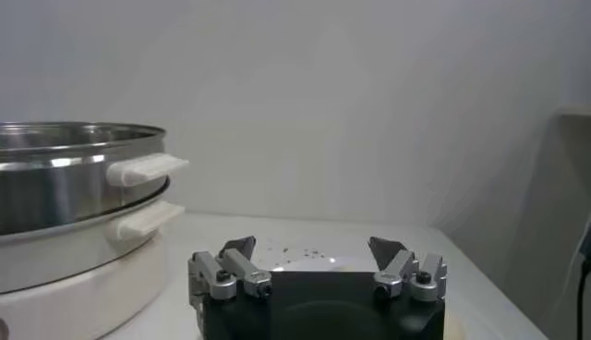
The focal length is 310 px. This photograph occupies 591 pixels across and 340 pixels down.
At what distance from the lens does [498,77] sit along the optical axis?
58.9 cm

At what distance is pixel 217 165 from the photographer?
2.258ft

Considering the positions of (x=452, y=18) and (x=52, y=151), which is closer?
(x=52, y=151)

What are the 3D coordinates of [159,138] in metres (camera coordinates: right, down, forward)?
(-0.177, -0.045, 0.386)

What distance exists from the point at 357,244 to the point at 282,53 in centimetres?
40.6

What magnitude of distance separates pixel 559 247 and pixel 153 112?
94.9 centimetres

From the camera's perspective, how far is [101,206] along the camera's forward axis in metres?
0.304

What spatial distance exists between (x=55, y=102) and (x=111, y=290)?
0.591m

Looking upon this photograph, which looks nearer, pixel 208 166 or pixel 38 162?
pixel 38 162

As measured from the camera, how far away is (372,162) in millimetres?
654

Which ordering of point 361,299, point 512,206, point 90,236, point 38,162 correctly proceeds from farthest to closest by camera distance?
point 512,206
point 90,236
point 38,162
point 361,299

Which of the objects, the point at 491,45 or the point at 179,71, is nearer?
the point at 491,45

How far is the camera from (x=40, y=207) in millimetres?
267

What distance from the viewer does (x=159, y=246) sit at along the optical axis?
16.15 inches

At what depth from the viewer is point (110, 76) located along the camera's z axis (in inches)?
26.76

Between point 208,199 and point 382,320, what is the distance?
62.7cm

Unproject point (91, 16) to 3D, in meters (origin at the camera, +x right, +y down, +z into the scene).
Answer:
(-0.446, -0.339, 0.654)

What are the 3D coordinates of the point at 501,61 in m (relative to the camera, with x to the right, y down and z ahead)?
(0.389, -0.215, 0.581)

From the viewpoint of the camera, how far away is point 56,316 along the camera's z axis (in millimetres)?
293

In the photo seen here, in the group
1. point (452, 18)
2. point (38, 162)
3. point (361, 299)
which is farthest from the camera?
point (452, 18)

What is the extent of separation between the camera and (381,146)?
0.643 meters

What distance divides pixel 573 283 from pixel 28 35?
4.023 feet

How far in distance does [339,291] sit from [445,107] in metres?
0.567
